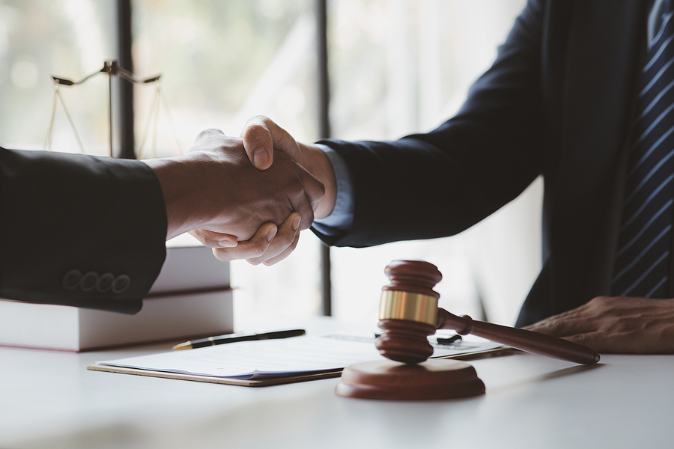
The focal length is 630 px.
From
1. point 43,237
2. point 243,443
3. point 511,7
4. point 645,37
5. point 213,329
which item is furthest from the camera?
point 511,7

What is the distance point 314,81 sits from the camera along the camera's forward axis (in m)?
4.22

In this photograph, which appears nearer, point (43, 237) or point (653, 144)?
point (43, 237)

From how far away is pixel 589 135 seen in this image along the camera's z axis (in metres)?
1.40

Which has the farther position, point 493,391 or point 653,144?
point 653,144

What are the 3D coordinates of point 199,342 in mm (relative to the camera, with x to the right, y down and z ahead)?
(-209, 179, 958)

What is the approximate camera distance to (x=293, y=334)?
1.08m

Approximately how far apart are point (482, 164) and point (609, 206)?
0.96 ft

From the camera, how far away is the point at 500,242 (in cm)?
360

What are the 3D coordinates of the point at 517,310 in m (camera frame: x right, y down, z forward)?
(0.96, 0.46, 3.37)

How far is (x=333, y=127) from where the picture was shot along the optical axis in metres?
4.28

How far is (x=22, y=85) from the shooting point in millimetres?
2990

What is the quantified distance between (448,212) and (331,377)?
736 mm

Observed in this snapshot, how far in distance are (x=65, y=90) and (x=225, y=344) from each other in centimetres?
263

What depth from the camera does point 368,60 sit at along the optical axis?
4.39 metres

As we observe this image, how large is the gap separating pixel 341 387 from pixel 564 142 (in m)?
1.05

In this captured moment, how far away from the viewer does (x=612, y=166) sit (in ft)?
4.49

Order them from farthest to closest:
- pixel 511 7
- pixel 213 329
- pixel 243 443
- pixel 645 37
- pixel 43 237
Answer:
pixel 511 7 > pixel 645 37 > pixel 213 329 > pixel 43 237 > pixel 243 443

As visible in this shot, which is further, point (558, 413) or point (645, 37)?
point (645, 37)

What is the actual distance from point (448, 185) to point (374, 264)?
2991 millimetres

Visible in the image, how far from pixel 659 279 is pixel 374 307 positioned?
320 centimetres

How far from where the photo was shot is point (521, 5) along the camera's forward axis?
11.1 ft

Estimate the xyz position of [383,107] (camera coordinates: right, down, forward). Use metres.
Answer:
(0.33, -0.82, 4.41)
